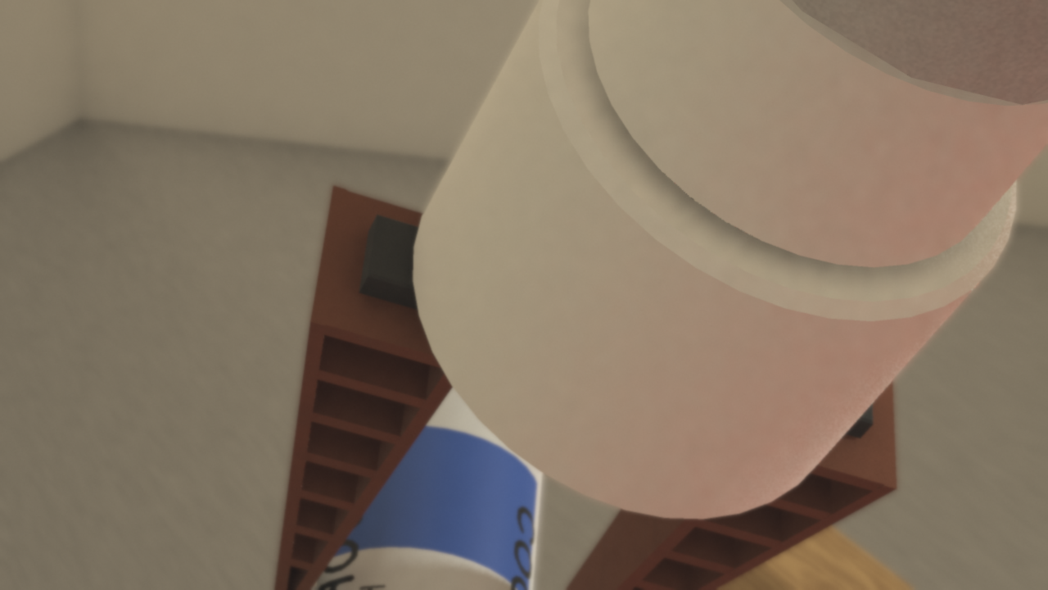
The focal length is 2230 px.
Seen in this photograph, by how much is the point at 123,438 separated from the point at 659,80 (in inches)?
107.93

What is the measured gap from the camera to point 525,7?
13.439 feet

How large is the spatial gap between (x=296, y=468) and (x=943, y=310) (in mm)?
138

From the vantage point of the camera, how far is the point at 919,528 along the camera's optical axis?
2.801 m

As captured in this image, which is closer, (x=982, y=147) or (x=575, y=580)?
(x=982, y=147)

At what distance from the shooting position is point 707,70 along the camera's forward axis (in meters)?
0.310

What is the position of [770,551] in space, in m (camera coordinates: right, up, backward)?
(0.047, -0.049, -0.430)

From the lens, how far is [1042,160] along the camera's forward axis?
3916mm

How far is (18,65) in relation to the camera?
4.169 m

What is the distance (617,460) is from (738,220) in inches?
2.16

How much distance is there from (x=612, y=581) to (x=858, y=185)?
0.531ft

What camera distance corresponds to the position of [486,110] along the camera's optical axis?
36.0cm

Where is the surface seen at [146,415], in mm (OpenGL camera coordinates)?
(-520, -165, -3069)

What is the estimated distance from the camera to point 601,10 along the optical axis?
1.090 ft

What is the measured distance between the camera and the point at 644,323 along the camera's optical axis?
1.098 feet

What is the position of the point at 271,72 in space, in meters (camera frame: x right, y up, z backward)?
(-0.486, 0.427, -4.285)

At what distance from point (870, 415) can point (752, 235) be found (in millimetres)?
92

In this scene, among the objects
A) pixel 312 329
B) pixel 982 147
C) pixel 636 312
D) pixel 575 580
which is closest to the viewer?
pixel 982 147

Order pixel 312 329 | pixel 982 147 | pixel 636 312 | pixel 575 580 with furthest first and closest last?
pixel 575 580 → pixel 312 329 → pixel 636 312 → pixel 982 147

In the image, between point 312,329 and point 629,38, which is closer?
point 629,38

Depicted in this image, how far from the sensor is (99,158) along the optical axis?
13.725 feet

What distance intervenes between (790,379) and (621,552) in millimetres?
122
